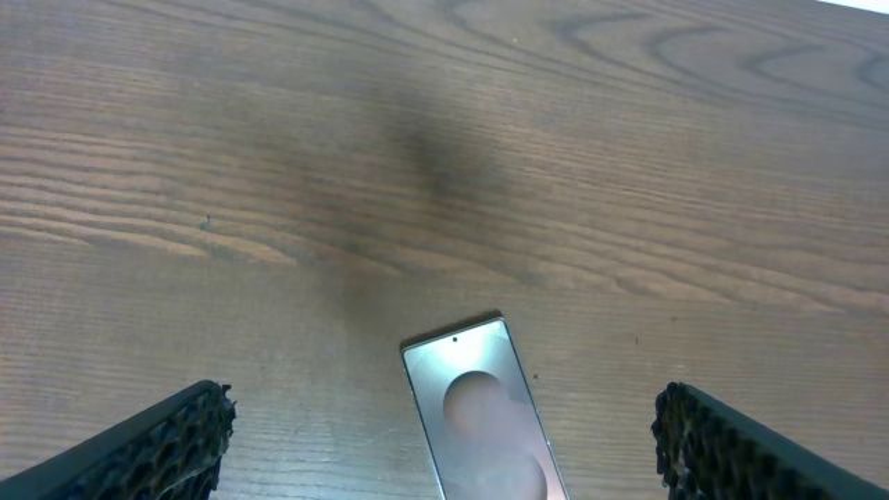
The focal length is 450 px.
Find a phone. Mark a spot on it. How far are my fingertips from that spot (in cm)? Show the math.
Where the fingertips would meet: at (443, 410), depth ≈ 9.5 cm
Phone: at (482, 425), depth ≈ 29.4 cm
Forward = object depth - fingertip depth = 29.4 - 9.5 = 19.9 cm
Right of the fingertips ≈ 2.3 cm
Down from the fingertips ≈ 8.1 cm
Distance = √(forward² + right² + down²) = √(19.9² + 2.3² + 8.1²) = 21.6 cm
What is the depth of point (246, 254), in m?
0.311
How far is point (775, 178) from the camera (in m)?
0.409
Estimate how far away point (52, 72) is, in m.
0.327
